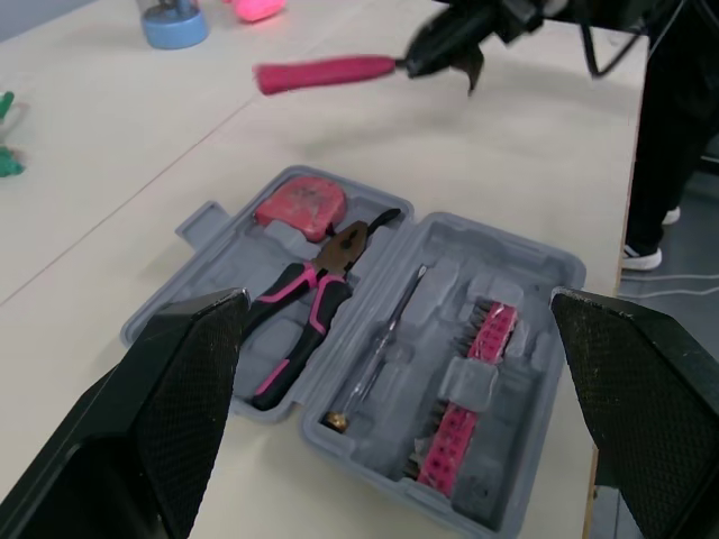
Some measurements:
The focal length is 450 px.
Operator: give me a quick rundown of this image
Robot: An open grey tool case with pliers, a tape measure, a thin metal tool and pink bit holders sits on a pale table between black gripper fingers, with a pink-handled tool held above the table further back.
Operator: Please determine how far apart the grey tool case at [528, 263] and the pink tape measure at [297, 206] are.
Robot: Around 17.8 cm, point to point.
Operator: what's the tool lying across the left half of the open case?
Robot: It's a pair of pliers with black and pink handles.
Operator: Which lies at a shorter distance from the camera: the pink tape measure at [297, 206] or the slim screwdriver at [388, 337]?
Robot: It looks like the slim screwdriver is nearer.
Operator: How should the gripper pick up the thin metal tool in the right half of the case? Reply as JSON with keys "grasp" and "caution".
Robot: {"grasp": "close the fingers across the middle of the shaft and lift straight up", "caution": "it's thin and sits in a recess, so go gently and avoid hitting the case walls"}
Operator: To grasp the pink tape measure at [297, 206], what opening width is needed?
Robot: It measures about 6.1 cm.
